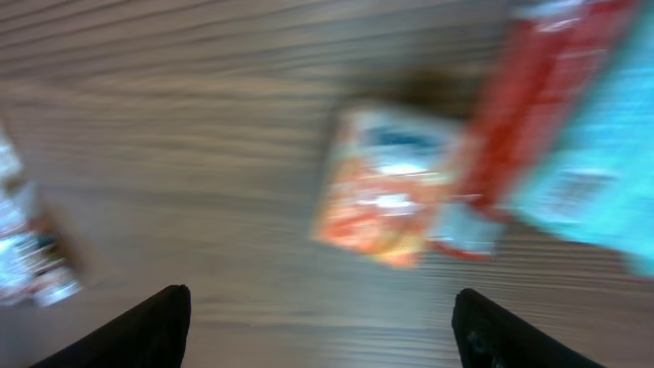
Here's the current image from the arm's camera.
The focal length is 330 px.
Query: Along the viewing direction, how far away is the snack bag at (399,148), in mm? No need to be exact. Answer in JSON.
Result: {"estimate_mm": 149}
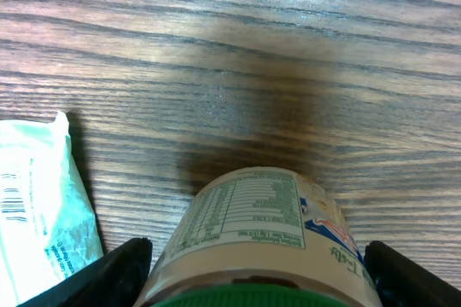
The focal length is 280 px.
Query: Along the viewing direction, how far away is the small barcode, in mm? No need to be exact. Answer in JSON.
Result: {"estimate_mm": 100}
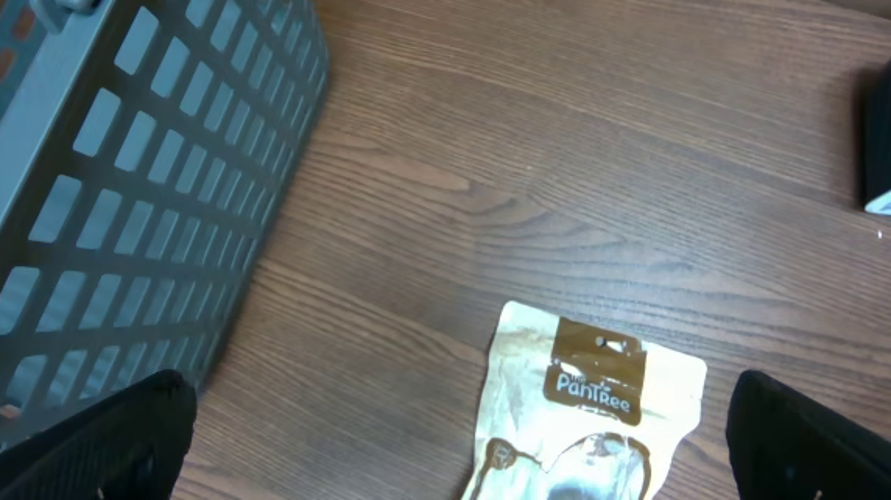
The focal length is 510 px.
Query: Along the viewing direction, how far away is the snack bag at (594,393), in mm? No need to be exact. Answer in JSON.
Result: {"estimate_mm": 363}
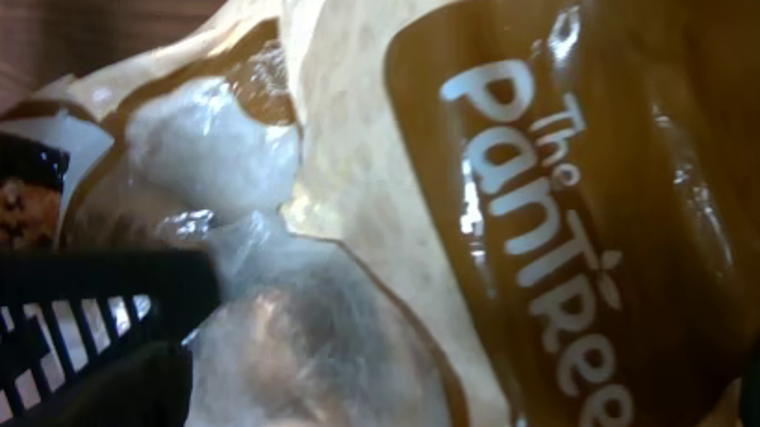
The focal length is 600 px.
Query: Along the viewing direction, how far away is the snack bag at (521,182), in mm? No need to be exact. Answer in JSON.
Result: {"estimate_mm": 101}
